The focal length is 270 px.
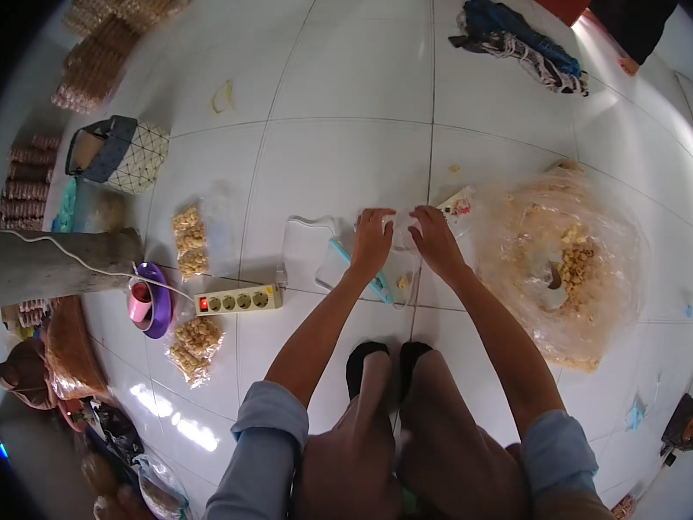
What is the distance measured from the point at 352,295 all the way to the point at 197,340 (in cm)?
43.7

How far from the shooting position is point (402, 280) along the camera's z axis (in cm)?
51.7

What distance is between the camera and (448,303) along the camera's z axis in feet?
1.645

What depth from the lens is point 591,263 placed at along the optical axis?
0.404 meters

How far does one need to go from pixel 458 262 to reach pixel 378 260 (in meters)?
0.125

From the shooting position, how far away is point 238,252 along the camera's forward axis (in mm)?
584

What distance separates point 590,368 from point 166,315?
1.127 meters

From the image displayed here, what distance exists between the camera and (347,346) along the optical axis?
528mm

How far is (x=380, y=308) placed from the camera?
0.522 metres

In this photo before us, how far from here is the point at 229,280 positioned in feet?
1.926

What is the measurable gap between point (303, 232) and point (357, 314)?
0.203 metres

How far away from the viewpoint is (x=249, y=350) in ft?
1.908

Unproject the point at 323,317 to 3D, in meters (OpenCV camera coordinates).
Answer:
(-0.030, 0.074, 0.337)

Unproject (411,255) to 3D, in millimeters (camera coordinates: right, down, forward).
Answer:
(129, -8, 516)

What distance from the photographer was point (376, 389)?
1.091ft

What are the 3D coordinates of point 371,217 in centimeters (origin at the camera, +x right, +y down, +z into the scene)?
(4.2, -7.2, 44.5)

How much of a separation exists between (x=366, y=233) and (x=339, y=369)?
0.943 feet

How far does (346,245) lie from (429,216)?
7.18 inches
